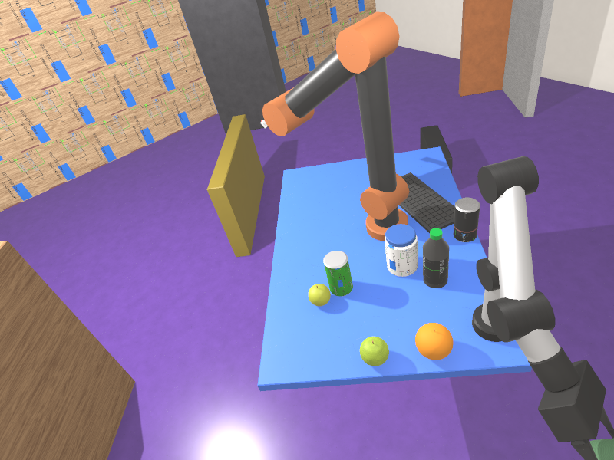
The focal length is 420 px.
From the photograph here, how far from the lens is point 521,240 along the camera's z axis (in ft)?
2.282

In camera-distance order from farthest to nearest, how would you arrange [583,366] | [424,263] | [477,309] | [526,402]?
1. [526,402]
2. [424,263]
3. [477,309]
4. [583,366]

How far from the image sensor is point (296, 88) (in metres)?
1.103

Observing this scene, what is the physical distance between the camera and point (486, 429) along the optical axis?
4.765ft

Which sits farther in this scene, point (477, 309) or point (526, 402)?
point (526, 402)

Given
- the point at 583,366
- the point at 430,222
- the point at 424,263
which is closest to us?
the point at 583,366

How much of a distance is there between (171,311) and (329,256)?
1.347 meters

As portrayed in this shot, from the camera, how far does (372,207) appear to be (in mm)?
1230

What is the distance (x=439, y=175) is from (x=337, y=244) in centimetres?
47.6

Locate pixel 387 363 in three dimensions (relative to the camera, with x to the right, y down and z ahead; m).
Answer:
(0.189, 0.316, 0.980)

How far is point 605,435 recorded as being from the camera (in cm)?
137.0

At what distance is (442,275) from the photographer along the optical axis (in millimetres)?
1085

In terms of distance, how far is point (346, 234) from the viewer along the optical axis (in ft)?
4.413

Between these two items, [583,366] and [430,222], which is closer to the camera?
[583,366]

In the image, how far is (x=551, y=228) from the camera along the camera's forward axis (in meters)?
2.089

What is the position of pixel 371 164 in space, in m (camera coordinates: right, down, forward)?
(0.177, -0.181, 1.148)

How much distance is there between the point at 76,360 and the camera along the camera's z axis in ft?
5.036

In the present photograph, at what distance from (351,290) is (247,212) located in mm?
1369

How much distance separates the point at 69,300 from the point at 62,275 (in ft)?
0.863

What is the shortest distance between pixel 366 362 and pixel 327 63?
0.720m

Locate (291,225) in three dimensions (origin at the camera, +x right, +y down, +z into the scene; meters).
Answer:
(-0.054, -0.015, 1.431)

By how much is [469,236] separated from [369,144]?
401 mm
